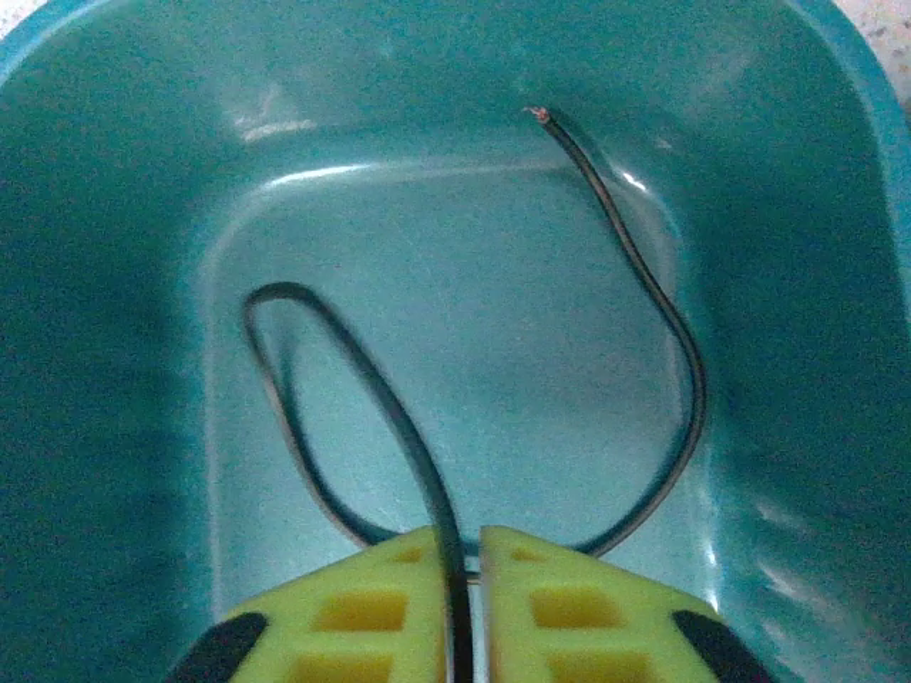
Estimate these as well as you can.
How far is the teal tray seen at [128, 285] from my fingertips?
Options: 10 centimeters | 7 centimeters
10 centimeters
